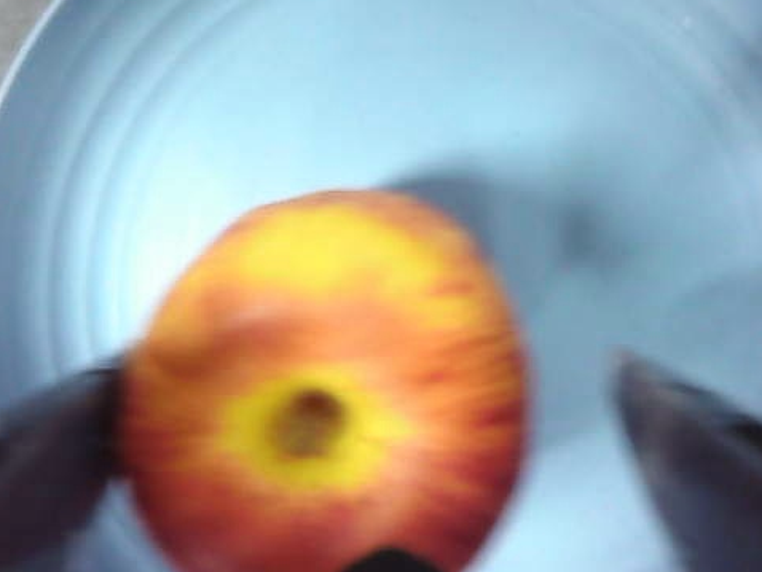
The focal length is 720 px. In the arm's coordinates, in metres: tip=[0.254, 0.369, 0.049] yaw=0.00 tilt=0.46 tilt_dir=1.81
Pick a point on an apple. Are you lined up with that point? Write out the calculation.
Apple: pixel (327, 470)
Going straight down, the gripper lands at: (378, 366)
Gap right in the image ≈ -0.004 m
Gap up in the image ≈ -0.011 m
Image right, in the arm's axes = (cos(yaw), sin(yaw)) = (cos(0.00), sin(0.00)) = (1.000, 0.000)
Image up, in the arm's axes = (-sin(yaw), cos(yaw)) = (0.000, 1.000)
Move = gap right × image right + gap up × image up = -0.004 × (1.000, 0.000) + (-0.011) × (0.000, 1.000) = (-0.004, -0.011) m
New position = tip + move = (0.254, 0.369) + (-0.004, -0.011) = (0.250, 0.358) m
Distance to move = √((-0.004)² + (-0.011)²) = 0.012 m
Lined up (within 0.02 m)? 0.012 < 0.02, so yes
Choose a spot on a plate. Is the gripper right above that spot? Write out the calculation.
Plate: pixel (415, 56)
Going straight down, the gripper lands at: (378, 366)
Gap right in the image ≈ 0.005 m
Gap up in the image ≈ 0.066 m
Image right, in the arm's axes = (cos(yaw), sin(yaw)) = (cos(0.00), sin(0.00)) = (1.000, 0.000)
Image up, in the arm's axes = (-sin(yaw), cos(yaw)) = (0.000, 1.000)
Move = gap right × image right + gap up × image up = 0.005 × (1.000, 0.000) + 0.066 × (0.000, 1.000) = (0.005, 0.066) m
New position = tip + move = (0.254, 0.369) + (0.005, 0.066) = (0.259, 0.435) m
Distance to move = √(0.005² + 0.066²) = 0.066 m
Lined up (within 0.02 m)? 0.066 ≥ 0.02, so no
